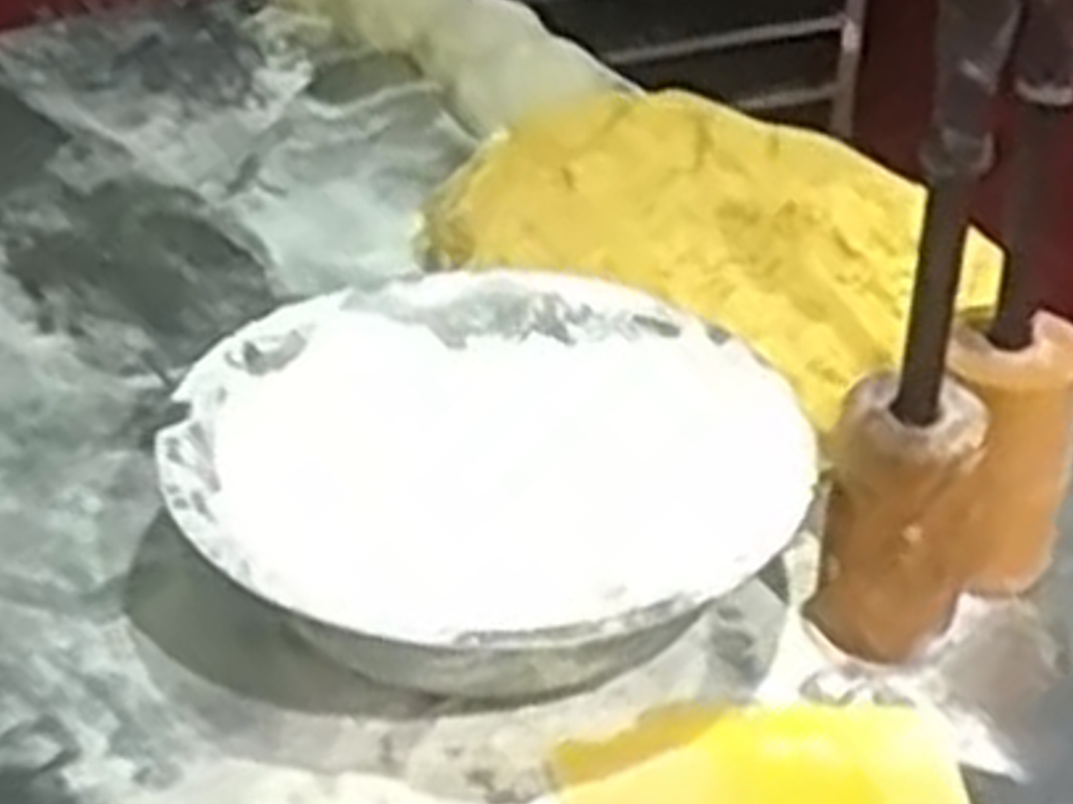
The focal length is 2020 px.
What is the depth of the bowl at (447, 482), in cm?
91.2
